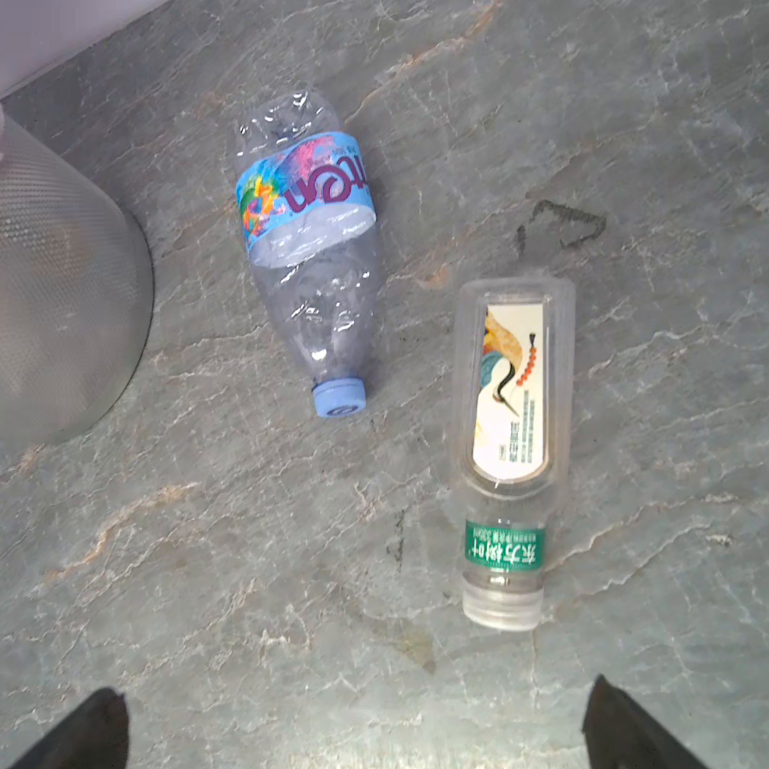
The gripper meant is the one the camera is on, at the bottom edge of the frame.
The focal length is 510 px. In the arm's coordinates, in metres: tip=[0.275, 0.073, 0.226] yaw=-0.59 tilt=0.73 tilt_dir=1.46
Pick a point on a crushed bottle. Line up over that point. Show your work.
Crushed bottle: at (313, 246)
Where the gripper would land: (489, 598)
Offset right in the image: about -0.095 m
Offset up in the image: about 0.189 m
Image right, in the arm's axes = (cos(yaw), sin(yaw)) = (cos(-0.59), sin(-0.59)) = (0.831, -0.556)
Image up, in the arm's axes = (-sin(yaw), cos(yaw)) = (0.556, 0.831)
Move = offset right * image right + offset up * image up = -0.095 * (0.831, -0.556) + 0.189 * (0.556, 0.831) = (0.026, 0.210) m
Goal = tip + move = (0.275, 0.073) + (0.026, 0.210) = (0.301, 0.283) m
Length of the move = sqrt(0.026^2 + 0.210^2) = 0.212 m
Lined up before the move (within 0.02 m)? 0.212 >= 0.02, so no
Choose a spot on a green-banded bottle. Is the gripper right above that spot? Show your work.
Green-banded bottle: at (507, 426)
Where the gripper would land: (489, 598)
Offset right in the image: about 0.015 m
Offset up in the image: about 0.077 m
Image right, in the arm's axes = (cos(yaw), sin(yaw)) = (cos(-0.59), sin(-0.59)) = (0.831, -0.556)
Image up, in the arm's axes = (-sin(yaw), cos(yaw)) = (0.556, 0.831)
Move = offset right * image right + offset up * image up = 0.015 * (0.831, -0.556) + 0.077 * (0.556, 0.831) = (0.055, 0.056) m
Goal = tip + move = (0.275, 0.073) + (0.055, 0.056) = (0.330, 0.129) m
Length of the move = sqrt(0.055^2 + 0.056^2) = 0.078 m
Lined up (within 0.02 m)? 0.078 >= 0.02, so no
